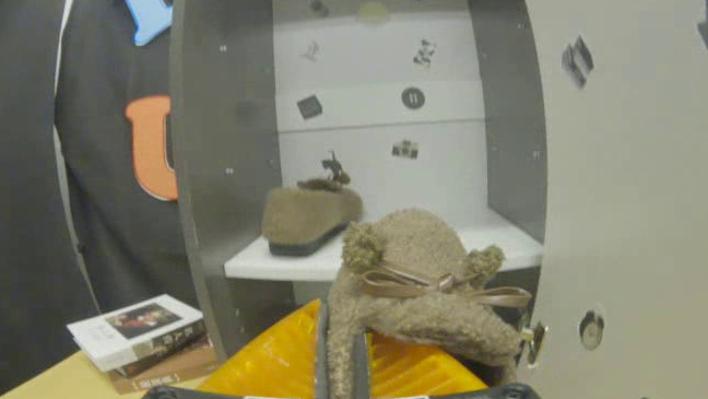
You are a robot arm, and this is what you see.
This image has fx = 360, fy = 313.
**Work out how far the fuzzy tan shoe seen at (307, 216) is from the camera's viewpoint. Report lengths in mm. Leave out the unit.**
385

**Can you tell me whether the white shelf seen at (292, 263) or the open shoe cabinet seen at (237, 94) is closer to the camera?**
white shelf

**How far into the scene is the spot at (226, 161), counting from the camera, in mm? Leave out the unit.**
397

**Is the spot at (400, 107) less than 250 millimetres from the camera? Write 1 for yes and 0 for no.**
0

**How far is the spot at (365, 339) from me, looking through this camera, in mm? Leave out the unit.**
116

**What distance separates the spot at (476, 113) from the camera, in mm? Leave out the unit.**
547

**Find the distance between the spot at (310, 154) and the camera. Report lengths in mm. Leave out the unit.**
591

